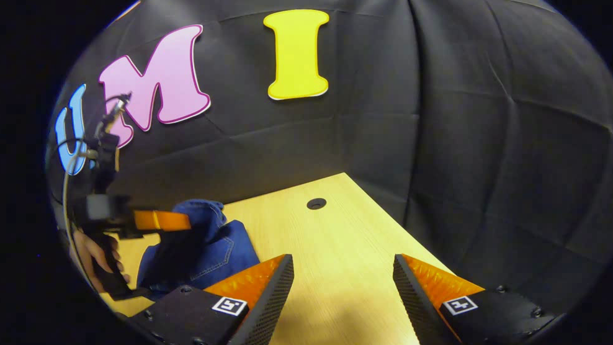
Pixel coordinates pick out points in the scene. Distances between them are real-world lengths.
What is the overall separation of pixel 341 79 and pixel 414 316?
60.2 cm

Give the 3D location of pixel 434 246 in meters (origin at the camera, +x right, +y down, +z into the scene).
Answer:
(0.475, 0.327, 0.594)

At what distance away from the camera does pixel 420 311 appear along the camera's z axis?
0.066m

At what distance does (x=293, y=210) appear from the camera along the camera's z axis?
1.796ft

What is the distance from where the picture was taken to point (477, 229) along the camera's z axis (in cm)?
42.0

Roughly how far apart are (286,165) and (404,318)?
548mm

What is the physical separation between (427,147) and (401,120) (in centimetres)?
13.1

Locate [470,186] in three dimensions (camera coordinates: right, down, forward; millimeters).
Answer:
(469, 46, 428)

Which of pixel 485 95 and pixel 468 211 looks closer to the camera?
pixel 485 95

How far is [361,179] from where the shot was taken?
697 millimetres

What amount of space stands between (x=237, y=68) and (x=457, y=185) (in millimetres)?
727

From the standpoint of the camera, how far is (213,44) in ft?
1.204

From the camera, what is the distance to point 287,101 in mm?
513

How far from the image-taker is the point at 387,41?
43.5cm

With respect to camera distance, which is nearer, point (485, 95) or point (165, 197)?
point (485, 95)

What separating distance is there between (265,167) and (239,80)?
0.302 m

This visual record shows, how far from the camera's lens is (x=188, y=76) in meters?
0.385

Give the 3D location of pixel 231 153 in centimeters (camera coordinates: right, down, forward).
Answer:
(-21.7, -6.1, 54.4)

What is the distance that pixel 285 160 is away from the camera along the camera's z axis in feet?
2.010

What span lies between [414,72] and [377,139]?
0.904 ft
